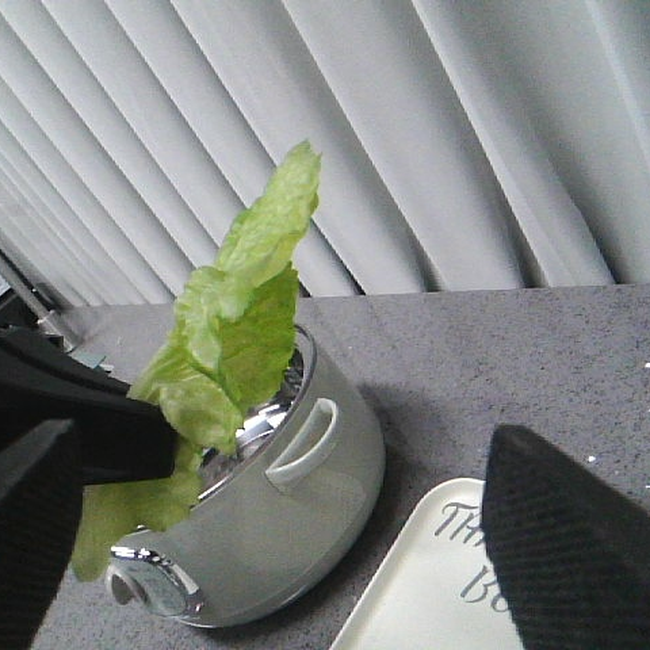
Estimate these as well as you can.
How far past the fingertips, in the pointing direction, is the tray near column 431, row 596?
About 251mm.
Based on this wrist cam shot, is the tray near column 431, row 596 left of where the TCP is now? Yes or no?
no
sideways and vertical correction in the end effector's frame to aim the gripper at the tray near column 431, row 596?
98mm right, 276mm down.
